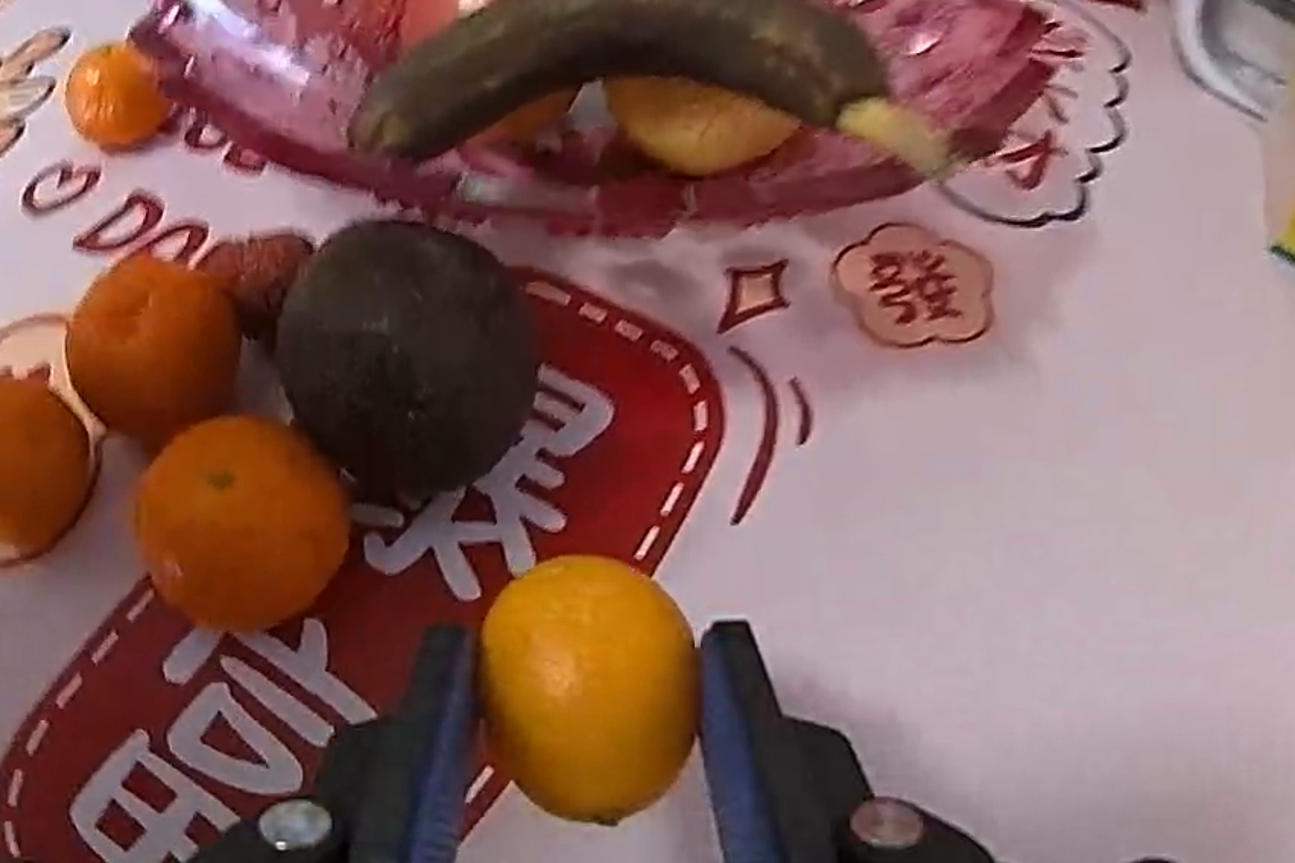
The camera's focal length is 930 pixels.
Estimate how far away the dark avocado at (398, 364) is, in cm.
19.1
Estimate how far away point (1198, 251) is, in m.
0.287
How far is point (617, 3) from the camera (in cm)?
21.6
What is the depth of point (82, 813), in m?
0.161
